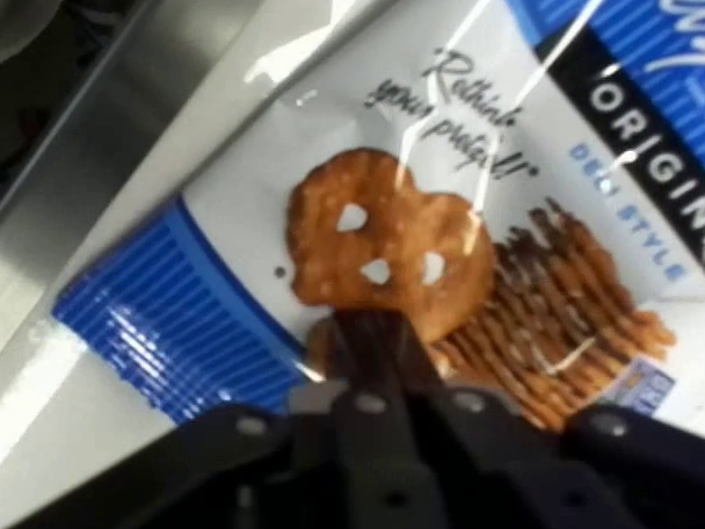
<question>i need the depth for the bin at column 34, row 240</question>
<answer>169 millimetres</answer>
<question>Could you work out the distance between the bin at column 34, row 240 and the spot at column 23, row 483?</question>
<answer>60 millimetres</answer>
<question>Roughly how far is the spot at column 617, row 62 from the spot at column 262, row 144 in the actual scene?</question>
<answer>67 millimetres</answer>
